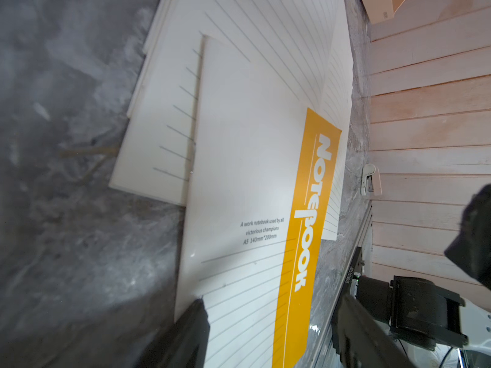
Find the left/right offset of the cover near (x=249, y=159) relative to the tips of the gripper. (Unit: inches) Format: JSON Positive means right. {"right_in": -0.5}
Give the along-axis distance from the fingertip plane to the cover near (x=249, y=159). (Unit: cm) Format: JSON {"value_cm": 4.6}
